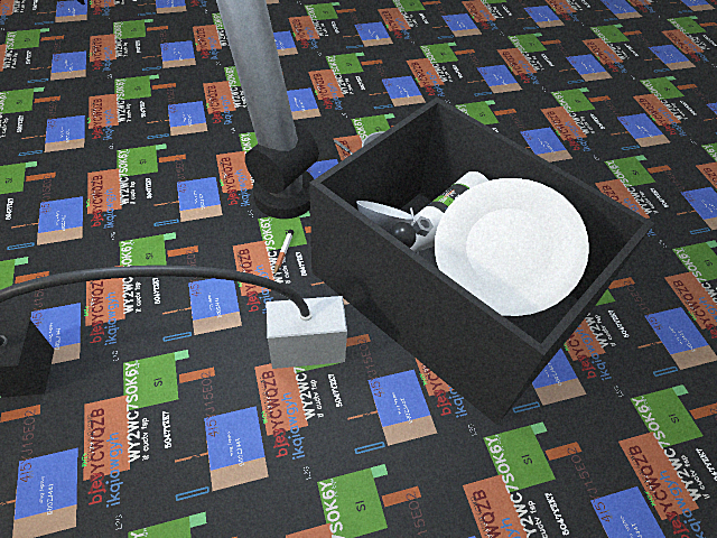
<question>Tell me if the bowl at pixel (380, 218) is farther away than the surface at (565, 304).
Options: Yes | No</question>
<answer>No</answer>
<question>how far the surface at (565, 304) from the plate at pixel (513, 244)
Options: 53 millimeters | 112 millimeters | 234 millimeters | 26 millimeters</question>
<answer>234 millimeters</answer>
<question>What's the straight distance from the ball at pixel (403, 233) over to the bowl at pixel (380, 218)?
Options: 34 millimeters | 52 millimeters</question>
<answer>52 millimeters</answer>
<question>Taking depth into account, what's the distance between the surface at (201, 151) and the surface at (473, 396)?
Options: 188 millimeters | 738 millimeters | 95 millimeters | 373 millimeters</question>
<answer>738 millimeters</answer>
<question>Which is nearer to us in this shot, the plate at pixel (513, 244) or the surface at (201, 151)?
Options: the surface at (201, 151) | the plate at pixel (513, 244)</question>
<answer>the plate at pixel (513, 244)</answer>
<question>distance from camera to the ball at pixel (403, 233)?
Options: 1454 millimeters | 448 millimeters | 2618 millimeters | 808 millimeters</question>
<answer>808 millimeters</answer>
